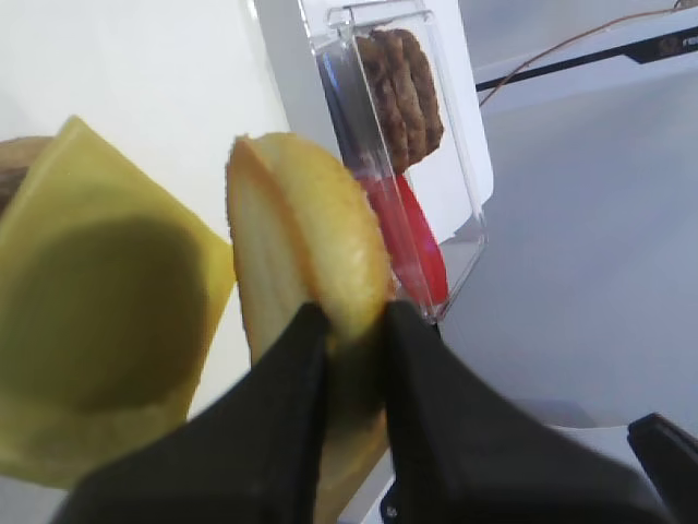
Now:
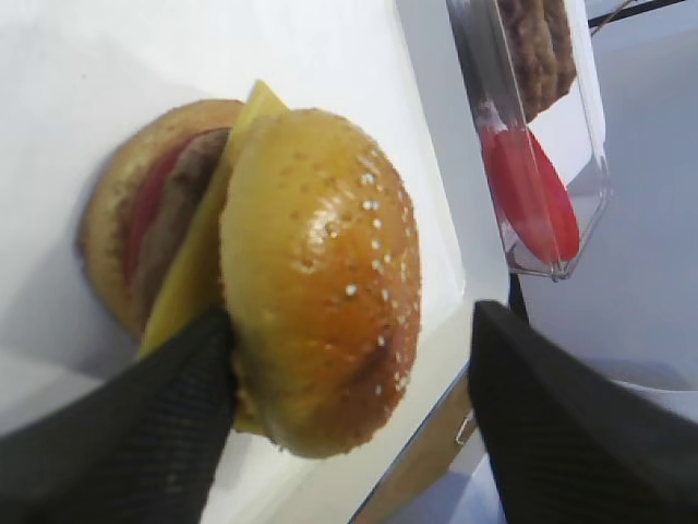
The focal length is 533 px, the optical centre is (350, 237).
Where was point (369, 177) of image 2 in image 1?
moved
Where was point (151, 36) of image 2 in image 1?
out of view
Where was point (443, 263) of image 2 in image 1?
hidden
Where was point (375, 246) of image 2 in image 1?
moved
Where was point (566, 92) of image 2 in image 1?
[437, 146]
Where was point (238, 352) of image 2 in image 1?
on the gripper
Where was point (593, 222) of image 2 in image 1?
[469, 268]
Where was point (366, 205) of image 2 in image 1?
moved
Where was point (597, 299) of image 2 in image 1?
[507, 345]
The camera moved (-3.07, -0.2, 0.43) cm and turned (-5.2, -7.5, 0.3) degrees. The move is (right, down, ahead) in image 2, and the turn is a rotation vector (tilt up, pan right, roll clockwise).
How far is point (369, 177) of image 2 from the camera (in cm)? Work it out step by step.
Match in image 1: it moved, so can't triangulate
Estimated depth ~ 11.9 cm
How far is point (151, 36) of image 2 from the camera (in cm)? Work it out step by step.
Match in image 1: out of view, so can't triangulate
Estimated depth ~ 17.3 cm
